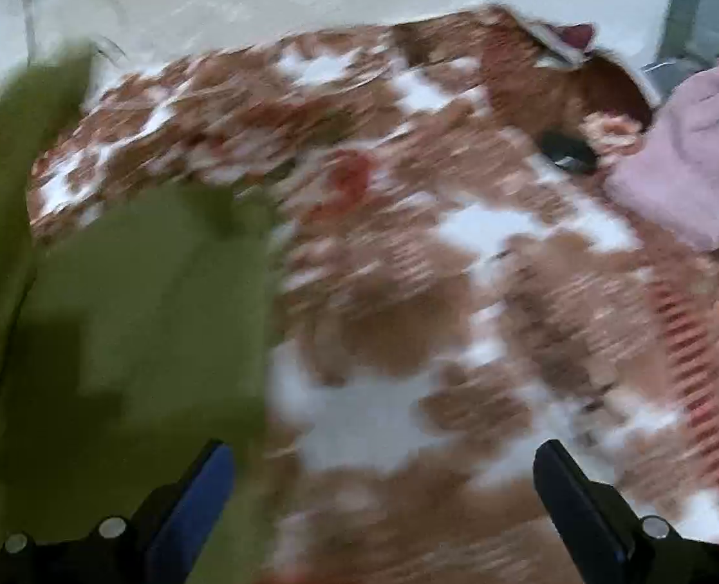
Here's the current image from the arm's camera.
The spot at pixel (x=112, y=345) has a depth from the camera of 28.8 cm.
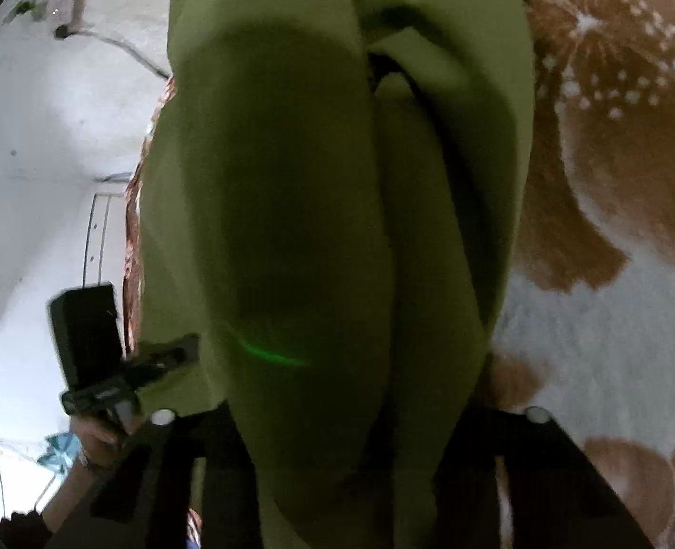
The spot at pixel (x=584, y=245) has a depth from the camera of 7.0 cm.
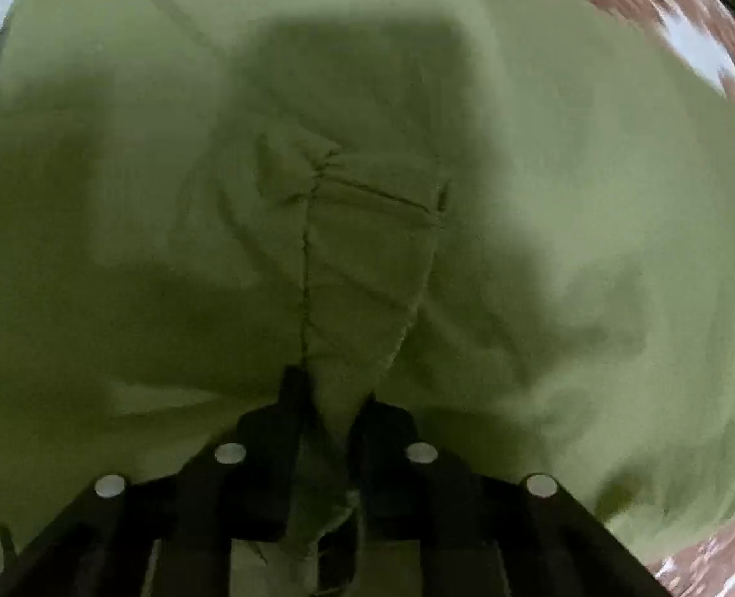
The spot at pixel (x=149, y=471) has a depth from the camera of 11.9 cm.
